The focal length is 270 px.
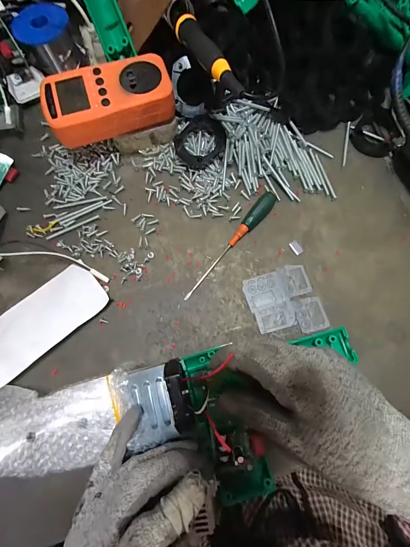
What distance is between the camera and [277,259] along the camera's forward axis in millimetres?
297

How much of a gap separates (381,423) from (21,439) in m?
0.274

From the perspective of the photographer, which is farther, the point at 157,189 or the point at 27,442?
the point at 157,189

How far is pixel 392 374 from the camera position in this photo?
0.266 metres

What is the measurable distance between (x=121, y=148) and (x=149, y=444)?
0.301 metres

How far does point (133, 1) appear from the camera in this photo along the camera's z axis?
305mm

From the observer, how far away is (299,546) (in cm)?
24.9

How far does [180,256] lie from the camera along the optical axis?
0.297 metres

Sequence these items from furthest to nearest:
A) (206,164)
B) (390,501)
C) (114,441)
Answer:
(206,164) > (114,441) > (390,501)

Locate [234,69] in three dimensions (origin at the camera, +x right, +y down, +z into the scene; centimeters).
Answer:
(3.4, -23.4, 31.6)

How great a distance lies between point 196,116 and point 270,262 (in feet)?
0.608

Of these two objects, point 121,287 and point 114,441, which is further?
point 121,287

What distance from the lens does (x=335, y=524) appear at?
33.3cm

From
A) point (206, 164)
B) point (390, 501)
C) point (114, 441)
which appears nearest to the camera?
point (390, 501)

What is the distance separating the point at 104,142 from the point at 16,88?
13.1 cm

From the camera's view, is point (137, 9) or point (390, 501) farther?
point (137, 9)

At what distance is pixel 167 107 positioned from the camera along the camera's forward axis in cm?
28.6

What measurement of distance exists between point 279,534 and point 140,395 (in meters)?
0.256

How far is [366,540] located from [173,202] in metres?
0.459

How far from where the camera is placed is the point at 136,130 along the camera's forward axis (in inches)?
11.76

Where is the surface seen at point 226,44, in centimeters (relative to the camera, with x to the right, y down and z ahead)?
(2.4, -25.2, 30.2)

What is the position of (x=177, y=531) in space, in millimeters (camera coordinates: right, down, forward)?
(-17, 154, 164)

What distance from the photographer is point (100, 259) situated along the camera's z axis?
29.5 centimetres
